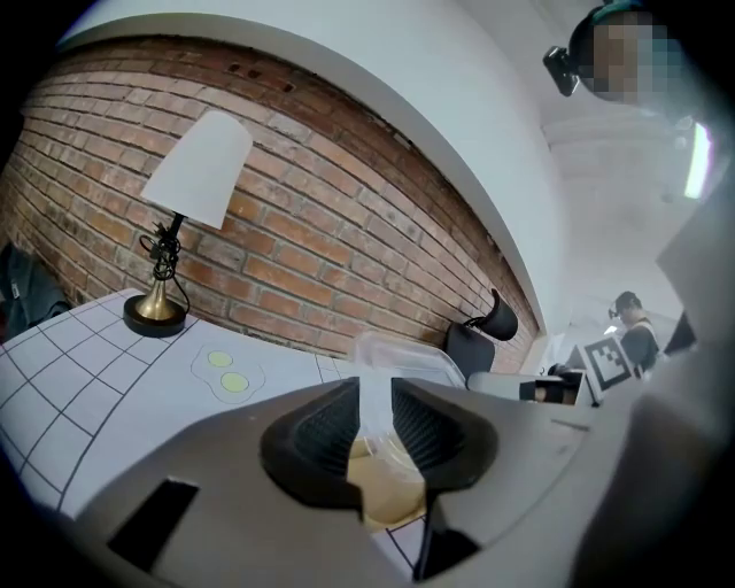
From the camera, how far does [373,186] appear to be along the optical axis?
17.52 inches

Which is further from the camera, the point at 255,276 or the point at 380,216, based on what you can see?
the point at 380,216

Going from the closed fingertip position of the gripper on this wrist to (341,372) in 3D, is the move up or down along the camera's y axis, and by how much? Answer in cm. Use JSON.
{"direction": "down", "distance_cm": 14.8}

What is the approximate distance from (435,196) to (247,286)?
64.3cm

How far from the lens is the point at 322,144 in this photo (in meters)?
0.358

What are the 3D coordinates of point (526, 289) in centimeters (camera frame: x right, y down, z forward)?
(107.9, -2.8, 95.7)

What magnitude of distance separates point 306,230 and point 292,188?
10.8cm

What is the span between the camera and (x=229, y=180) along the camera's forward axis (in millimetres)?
216

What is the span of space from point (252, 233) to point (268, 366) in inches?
11.64

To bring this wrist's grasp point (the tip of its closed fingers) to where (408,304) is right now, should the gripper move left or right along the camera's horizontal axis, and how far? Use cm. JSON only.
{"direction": "right", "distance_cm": 12.5}

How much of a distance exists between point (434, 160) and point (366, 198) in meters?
0.263

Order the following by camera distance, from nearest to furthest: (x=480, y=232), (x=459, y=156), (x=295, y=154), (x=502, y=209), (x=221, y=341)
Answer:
(x=221, y=341) → (x=295, y=154) → (x=459, y=156) → (x=502, y=209) → (x=480, y=232)

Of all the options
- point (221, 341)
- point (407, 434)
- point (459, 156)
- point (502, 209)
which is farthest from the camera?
point (502, 209)

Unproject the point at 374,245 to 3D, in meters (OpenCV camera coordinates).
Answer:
(0.015, -0.141, 0.488)

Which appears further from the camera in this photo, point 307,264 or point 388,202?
point 388,202

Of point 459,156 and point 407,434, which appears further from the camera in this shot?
point 459,156

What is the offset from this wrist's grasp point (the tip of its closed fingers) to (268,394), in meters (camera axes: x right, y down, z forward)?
(-0.174, 0.112, 0.128)

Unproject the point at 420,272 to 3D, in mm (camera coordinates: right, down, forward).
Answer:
(177, -74, 586)

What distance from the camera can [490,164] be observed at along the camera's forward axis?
17.83 inches

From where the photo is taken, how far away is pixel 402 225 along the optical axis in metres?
0.513

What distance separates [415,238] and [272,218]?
0.420 meters

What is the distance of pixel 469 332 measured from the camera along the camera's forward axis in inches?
26.21

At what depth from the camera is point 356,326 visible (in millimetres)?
517

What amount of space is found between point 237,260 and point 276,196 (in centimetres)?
17.3

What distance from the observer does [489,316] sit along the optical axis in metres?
0.552

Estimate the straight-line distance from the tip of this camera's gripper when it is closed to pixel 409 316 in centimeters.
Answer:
51.1

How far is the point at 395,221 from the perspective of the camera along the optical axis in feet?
1.637
